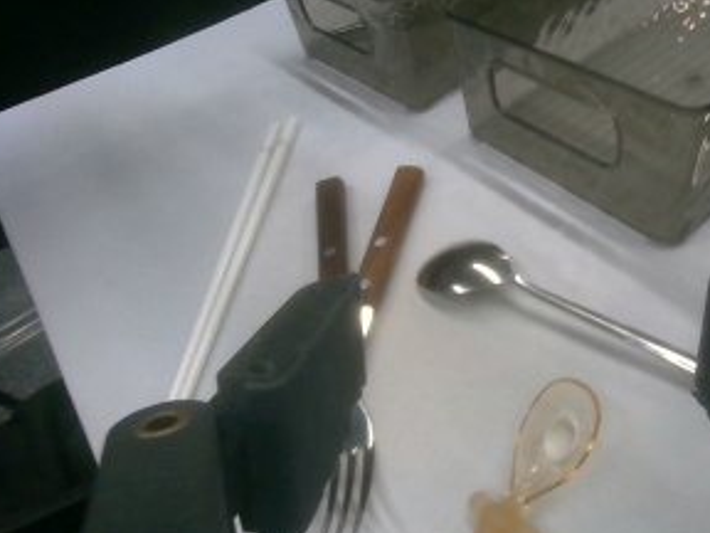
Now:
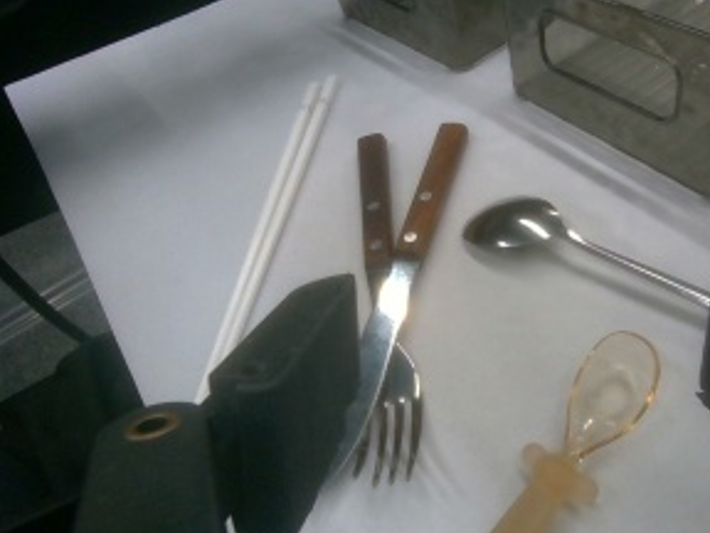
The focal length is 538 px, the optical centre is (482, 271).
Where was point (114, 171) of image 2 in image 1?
[72, 215]
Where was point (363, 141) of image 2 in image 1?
[322, 185]
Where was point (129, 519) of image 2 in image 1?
on the gripper
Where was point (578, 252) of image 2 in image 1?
[527, 297]
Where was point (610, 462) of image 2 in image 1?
[553, 509]
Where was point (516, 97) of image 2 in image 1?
[471, 138]
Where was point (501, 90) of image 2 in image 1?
[457, 130]
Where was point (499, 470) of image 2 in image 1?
[446, 519]
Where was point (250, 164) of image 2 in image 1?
[209, 207]
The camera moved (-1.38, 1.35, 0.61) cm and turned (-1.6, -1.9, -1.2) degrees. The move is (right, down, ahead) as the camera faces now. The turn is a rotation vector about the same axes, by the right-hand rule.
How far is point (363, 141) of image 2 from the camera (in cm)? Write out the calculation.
Same point in image 1: (322, 185)
Lens distortion: small
With the camera's turn undone = (322, 185) rotated by (1.6, 1.9, 1.2) degrees = (342, 167)
Shift in y = 167 - 141 = 26 px
Pixels from centre = 167 - 271 = -104 px
Depth = (focal length × move down - pixels from centre × move ahead) / shift = (538 × 1.35 - (-104) × 0.61) / 26 = (726.3 - (-63.44)) / 26 = 789.74 / 26 = 30.4 cm
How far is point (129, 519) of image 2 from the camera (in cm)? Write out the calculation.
Same point in image 1: it moves with the camera, so can't triangulate
Depth by eye ≈ 5.1 cm
